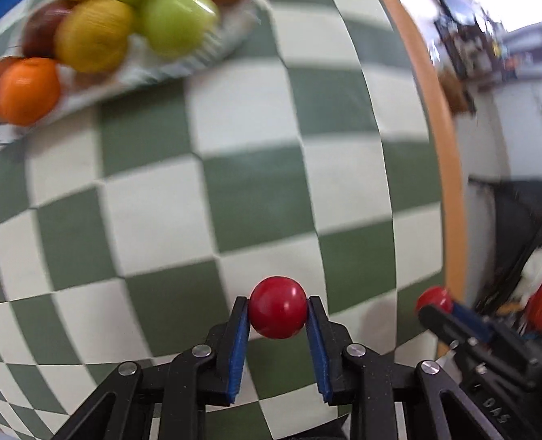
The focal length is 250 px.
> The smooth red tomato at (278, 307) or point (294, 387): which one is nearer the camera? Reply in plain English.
Comparing the smooth red tomato at (278, 307) with point (294, 387), the nearer to the camera is the smooth red tomato at (278, 307).
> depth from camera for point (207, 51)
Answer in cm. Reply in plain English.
Relative to the camera, point (207, 51) sits at a depth of 15.4 centimeters.
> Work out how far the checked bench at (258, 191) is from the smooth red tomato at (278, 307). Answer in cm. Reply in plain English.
Taking depth into account, the checked bench at (258, 191) and the smooth red tomato at (278, 307) are 11.1 centimeters apart.
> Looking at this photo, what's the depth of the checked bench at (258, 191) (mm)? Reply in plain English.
From where the picture was taken, the checked bench at (258, 191) is about 199 millimeters away.
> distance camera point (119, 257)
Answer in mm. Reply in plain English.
The camera sees point (119, 257) at a depth of 177 millimeters.
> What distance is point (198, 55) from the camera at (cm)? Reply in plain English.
Point (198, 55) has a depth from the camera of 15.1 centimeters.
